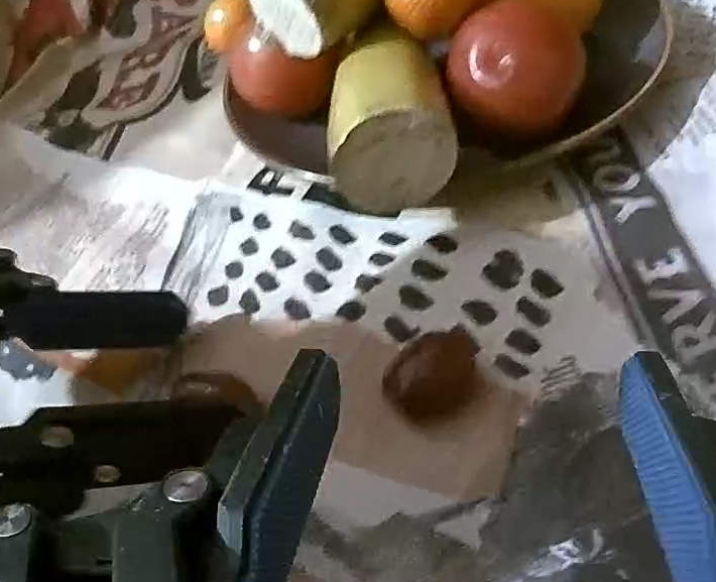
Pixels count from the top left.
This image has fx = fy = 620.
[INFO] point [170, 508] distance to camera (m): 0.080
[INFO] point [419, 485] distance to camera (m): 0.148
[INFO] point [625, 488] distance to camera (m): 0.131
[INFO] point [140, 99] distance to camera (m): 0.321
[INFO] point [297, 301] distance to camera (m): 0.202
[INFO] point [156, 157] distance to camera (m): 0.279
